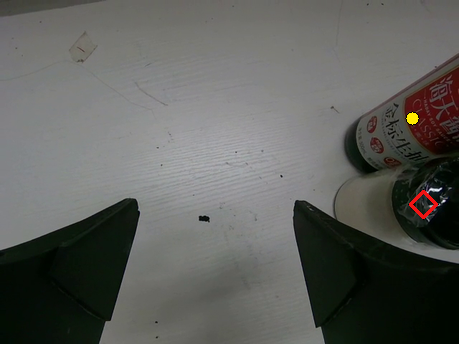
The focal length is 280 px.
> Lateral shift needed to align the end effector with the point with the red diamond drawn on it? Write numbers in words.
Five inches to the right.
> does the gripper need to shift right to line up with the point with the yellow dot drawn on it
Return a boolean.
True
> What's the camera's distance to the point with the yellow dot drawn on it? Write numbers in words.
Seven inches.
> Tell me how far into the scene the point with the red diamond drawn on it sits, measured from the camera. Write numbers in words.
Seven inches.
